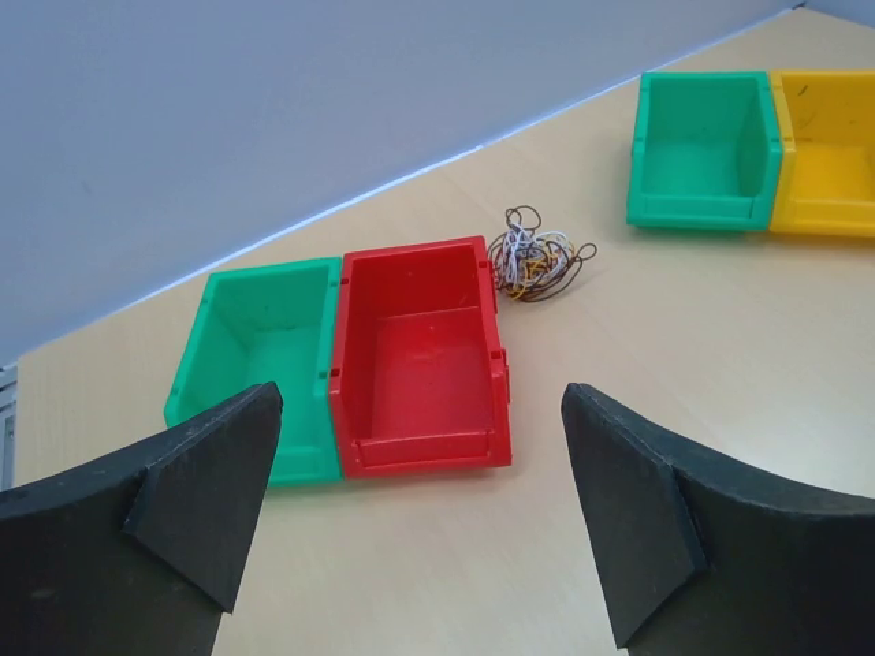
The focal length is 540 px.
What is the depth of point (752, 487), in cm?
7.5
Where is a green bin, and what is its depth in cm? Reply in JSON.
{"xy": [263, 328], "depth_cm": 50.3}
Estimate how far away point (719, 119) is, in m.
0.564
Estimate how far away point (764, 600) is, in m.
0.061
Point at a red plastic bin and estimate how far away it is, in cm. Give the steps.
Pixel: (420, 390)
Edge pixels: (408, 246), (425, 471)
Size in the image = √((425 − 408)² + (471 − 246)²) = 226 px
True size ≈ 18.1 cm
Depth = focal length × true size ÷ size in the image = 540 × 18.1 ÷ 226 = 43.2 cm
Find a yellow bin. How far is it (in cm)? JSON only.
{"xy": [825, 108], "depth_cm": 53.2}
